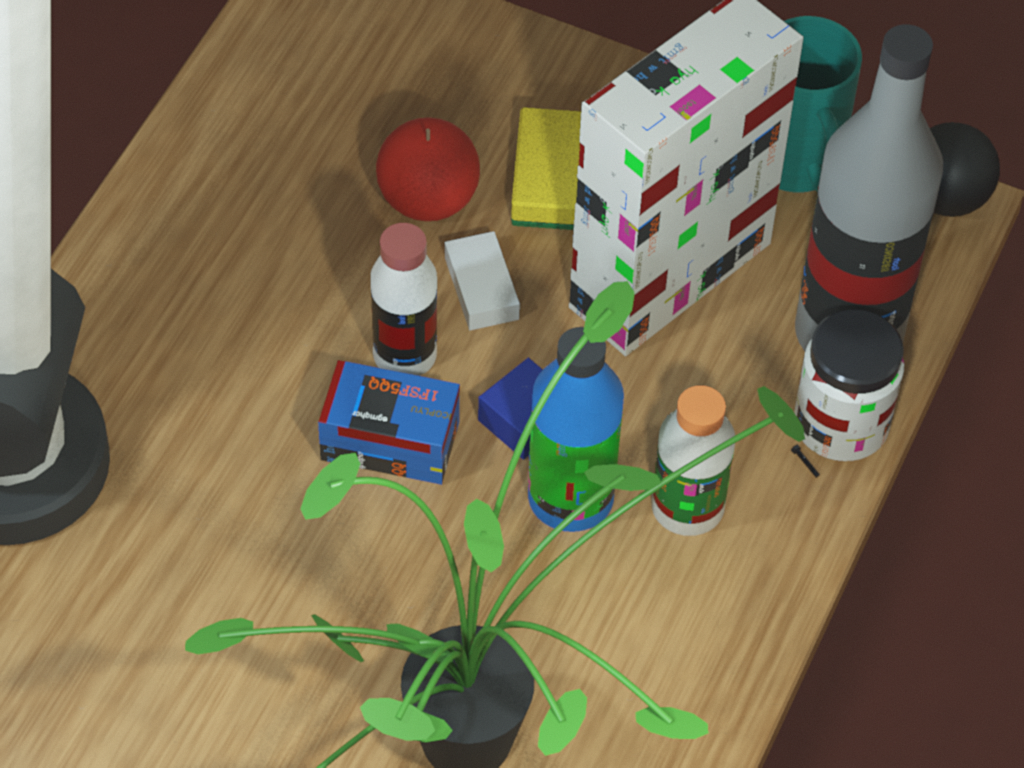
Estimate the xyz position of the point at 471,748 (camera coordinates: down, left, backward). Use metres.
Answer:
(0.220, 0.024, -1.761)

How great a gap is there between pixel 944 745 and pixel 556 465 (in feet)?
3.72

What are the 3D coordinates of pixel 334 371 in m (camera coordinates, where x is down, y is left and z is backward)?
(-0.008, 0.118, -1.932)

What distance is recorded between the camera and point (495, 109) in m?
2.12

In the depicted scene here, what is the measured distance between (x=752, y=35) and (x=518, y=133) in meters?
0.26

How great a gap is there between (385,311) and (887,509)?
3.979ft

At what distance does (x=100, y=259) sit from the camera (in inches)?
80.24

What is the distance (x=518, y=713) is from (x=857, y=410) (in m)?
0.32

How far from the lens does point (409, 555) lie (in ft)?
6.26

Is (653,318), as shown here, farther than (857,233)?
Yes

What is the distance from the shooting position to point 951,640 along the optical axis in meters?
2.94

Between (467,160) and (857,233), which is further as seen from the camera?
(467,160)

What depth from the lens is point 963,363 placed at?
3.13m

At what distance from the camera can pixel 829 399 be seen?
1899 millimetres

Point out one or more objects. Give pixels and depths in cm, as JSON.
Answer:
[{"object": "sponge", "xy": [546, 169], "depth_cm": 205.7}]

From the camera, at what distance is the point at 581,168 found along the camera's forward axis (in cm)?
189.1

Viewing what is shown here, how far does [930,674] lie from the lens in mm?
2922

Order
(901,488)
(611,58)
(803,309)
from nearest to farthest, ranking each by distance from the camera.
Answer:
1. (803,309)
2. (611,58)
3. (901,488)
